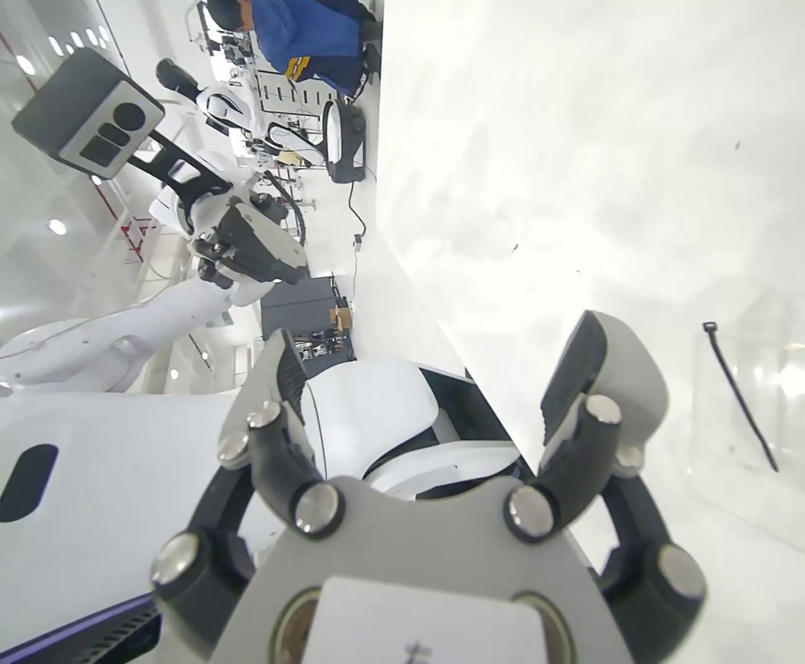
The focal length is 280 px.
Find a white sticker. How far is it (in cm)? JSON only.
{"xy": [365, 621], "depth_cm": 4.6}
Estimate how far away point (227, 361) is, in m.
5.028
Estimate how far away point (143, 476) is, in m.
0.319
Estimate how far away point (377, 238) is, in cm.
297.7
